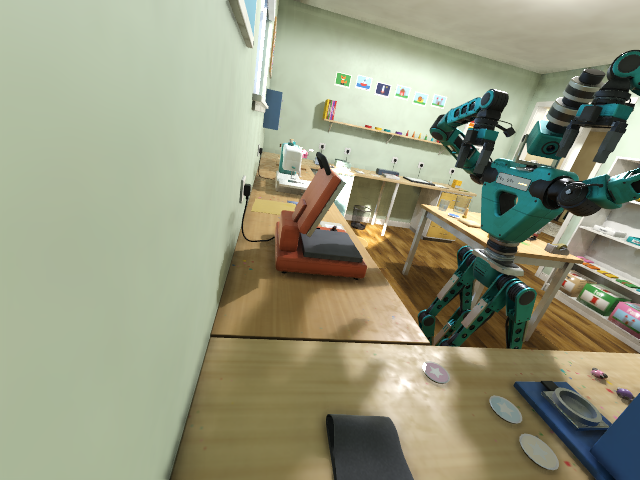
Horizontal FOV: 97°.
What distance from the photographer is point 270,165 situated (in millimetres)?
2799

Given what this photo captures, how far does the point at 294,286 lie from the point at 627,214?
3.656 metres

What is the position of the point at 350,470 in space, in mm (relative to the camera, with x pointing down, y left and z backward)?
(342, -45, -418)

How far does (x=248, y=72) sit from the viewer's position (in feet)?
2.607

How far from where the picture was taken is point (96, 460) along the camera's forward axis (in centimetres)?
17.3

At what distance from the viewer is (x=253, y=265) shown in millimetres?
929

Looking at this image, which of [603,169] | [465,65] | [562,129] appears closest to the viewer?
[562,129]

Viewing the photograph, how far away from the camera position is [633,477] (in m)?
0.451

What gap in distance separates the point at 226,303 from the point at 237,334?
0.386ft

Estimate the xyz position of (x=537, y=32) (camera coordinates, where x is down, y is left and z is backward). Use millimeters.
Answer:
(-1994, -2090, -2703)

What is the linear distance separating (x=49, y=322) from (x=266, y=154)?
141.21 inches

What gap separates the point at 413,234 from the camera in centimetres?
424.4

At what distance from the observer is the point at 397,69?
355.9cm

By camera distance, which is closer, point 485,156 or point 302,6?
point 485,156

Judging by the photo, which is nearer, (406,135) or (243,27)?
(243,27)

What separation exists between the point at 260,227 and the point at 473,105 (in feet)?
3.049

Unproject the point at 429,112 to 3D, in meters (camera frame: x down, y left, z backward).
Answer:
(-1.737, -1.492, -3.831)

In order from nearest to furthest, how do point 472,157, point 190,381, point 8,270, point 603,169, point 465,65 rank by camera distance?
point 8,270
point 190,381
point 472,157
point 603,169
point 465,65

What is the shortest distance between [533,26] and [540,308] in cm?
256.1

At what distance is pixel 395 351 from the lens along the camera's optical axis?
681 mm

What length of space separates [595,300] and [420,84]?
121.96 inches

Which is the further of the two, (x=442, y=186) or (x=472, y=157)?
(x=442, y=186)

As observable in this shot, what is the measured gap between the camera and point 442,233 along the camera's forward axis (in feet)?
13.203
